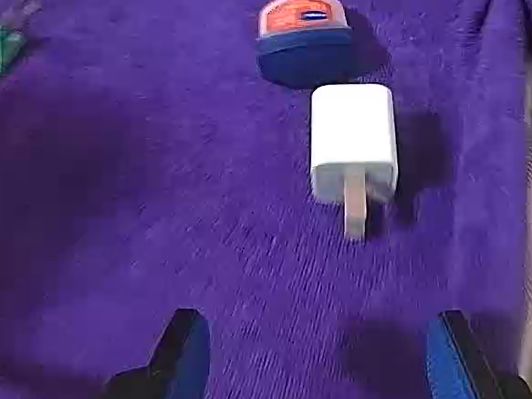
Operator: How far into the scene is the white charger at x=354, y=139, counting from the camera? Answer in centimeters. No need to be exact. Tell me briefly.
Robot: The camera is separated from the white charger at x=354, y=139 by 17 centimeters.
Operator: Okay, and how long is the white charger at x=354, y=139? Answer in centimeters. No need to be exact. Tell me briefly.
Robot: In real life, the white charger at x=354, y=139 is about 5 centimeters long.
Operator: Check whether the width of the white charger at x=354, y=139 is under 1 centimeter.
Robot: No
